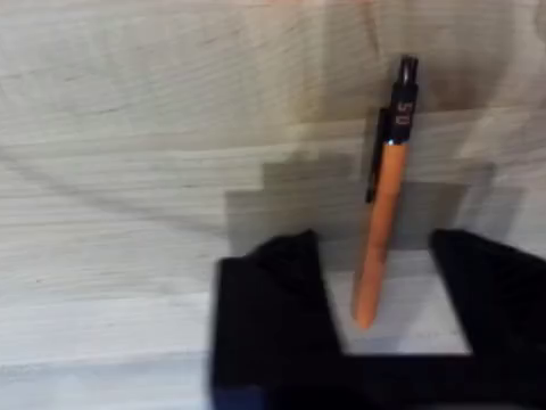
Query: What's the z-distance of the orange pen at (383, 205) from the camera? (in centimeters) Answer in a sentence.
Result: The distance between the lens and the orange pen at (383, 205) is 18.7 cm.
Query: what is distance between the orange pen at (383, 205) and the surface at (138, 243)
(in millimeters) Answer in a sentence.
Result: The distance separating the orange pen at (383, 205) and the surface at (138, 243) is roughly 120 mm.
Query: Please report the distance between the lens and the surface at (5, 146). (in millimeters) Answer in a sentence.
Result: In camera coordinates, the surface at (5, 146) has a depth of 178 mm.
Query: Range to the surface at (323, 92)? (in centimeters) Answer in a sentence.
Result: The surface at (323, 92) has a depth from the camera of 16.8 cm.
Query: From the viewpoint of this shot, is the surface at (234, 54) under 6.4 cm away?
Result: no
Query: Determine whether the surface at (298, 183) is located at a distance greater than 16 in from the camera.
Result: no
